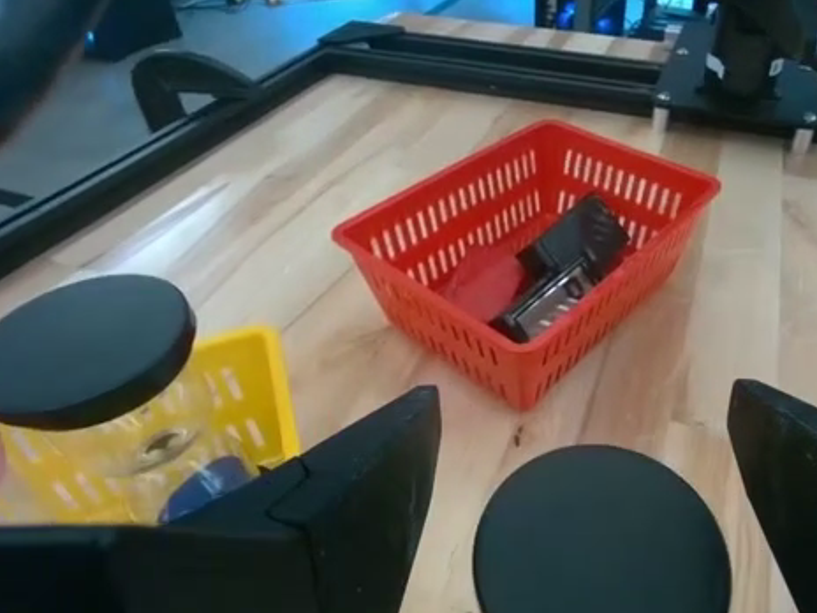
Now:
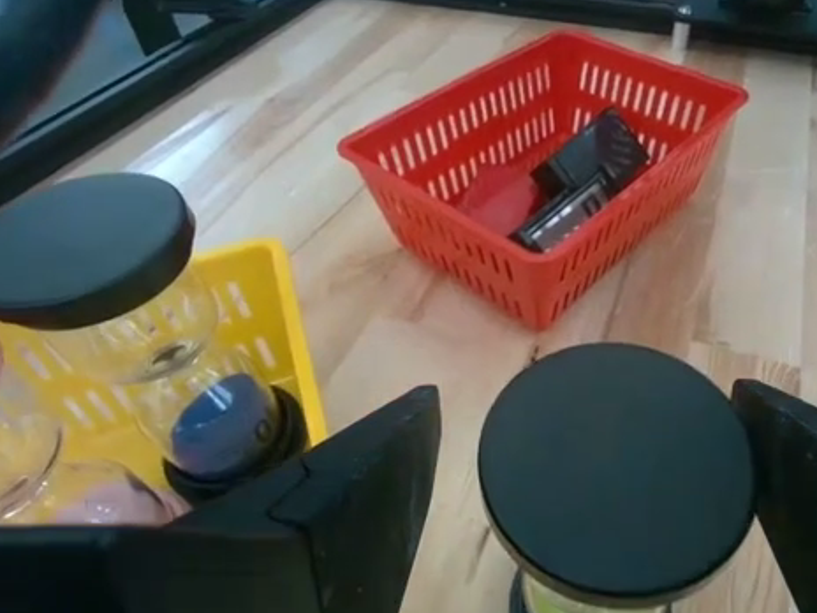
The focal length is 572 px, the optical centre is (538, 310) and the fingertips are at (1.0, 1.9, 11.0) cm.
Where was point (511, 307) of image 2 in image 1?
[496, 389]
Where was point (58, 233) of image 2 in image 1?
[67, 336]
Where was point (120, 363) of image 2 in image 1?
[114, 454]
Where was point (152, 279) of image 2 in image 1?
[154, 380]
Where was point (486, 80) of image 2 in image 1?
[475, 167]
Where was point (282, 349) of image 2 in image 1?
[272, 430]
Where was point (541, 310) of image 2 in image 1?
[525, 392]
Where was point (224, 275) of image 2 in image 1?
[218, 361]
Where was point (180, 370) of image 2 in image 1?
[173, 460]
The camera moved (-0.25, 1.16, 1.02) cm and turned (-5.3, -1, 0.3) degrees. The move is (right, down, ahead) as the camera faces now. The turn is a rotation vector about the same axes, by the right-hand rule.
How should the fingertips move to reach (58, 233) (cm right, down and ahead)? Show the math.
Same point in image 1: (67, 336)
Lens distortion: small
With the camera's turn undone = (67, 336) rotated by (5.3, 1, -0.3) degrees = (84, 285)
Disparity in y = 285 - 233 = 52 px
Pixels from centre = 285 - 310 = -25 px
Depth = (focal length * move down - pixels from centre * move ahead) / disparity = (572 * 1.16 - (-25) * 1.02) / 52 = (663.52 - (-25.5)) / 52 = 689.02 / 52 = 13.3 cm
Right of the camera = (x - centre x) * depth / focal length = (58 - 538) * 13.3 / 572 = -11.2 cm
Down from the camera = (y - centre y) * depth / focal length = (233 - 310) * 13.3 / 572 = -1.8 cm
From the fingertips = (right, down, depth) - fingertips = (-11.2, -1.8, 13.3) - (1.0, 1.9, 11.0) = (-12.2, -3.7, 2.3) cm
Between the fingers? no
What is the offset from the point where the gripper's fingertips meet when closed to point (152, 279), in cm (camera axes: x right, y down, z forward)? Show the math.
Same point in image 1: (154, 380)
Lens distortion: small
With the camera's turn undone = (154, 380) rotated by (5.3, 1, -0.3) degrees = (171, 328)
Disparity in y = 328 - 279 = 49 px
Pixels from centre = 328 - 310 = 18 px
Depth = (focal length * move down - pixels from centre * move ahead) / disparity = (572 * 1.16 - 18 * 1.02) / 49 = (663.52 - 18.36) / 49 = 645.16 / 49 = 13.2 cm
Right of the camera = (x - centre x) * depth / focal length = (152 - 538) * 13.2 / 572 = -8.9 cm
Down from the camera = (y - centre y) * depth / focal length = (279 - 310) * 13.2 / 572 = -0.7 cm
From the fingertips = (right, down, depth) - fingertips = (-8.9, -0.7, 13.2) - (1.0, 1.9, 11.0) = (-9.9, -2.6, 2.2) cm
Between the fingers? no
